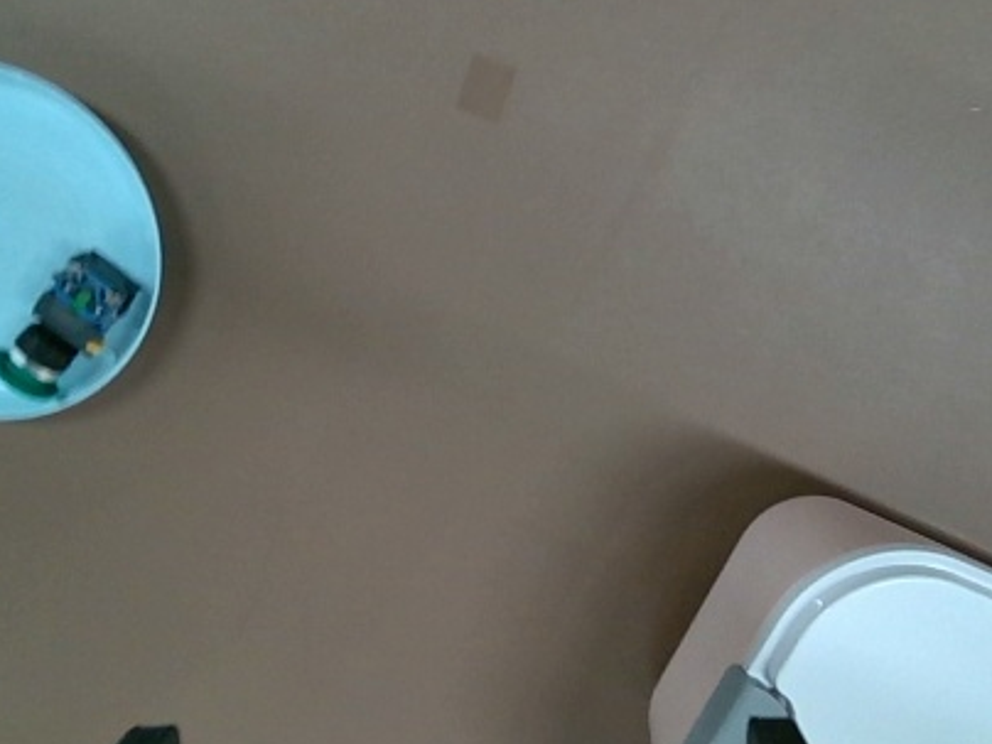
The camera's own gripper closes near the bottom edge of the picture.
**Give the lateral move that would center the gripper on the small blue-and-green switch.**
For the small blue-and-green switch: 8.8 inches to the left.

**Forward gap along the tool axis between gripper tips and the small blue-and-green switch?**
Roughly 12.9 inches ahead of the tips.

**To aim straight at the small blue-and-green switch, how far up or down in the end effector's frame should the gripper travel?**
That's 2.7 inches up, gripper frame.

